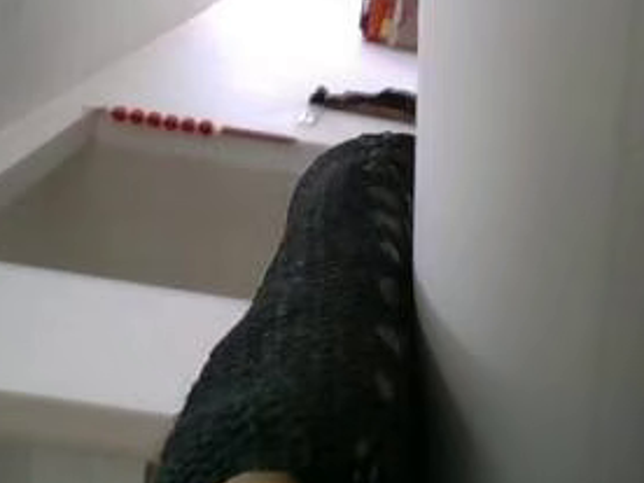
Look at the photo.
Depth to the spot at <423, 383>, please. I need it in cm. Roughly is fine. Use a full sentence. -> The spot at <423, 383> is at a depth of 7 cm.
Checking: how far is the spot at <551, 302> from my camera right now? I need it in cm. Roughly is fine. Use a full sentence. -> Looking through the camera, the spot at <551, 302> is about 6 cm away.
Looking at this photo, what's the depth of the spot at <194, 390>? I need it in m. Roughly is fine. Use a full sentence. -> The depth of the spot at <194, 390> is 0.07 m.
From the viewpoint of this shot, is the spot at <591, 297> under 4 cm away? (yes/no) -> no
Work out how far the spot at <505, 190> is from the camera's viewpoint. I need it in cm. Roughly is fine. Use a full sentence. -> The estimated depth of the spot at <505, 190> from the camera is 6 cm.
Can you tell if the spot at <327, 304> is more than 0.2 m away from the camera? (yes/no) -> no
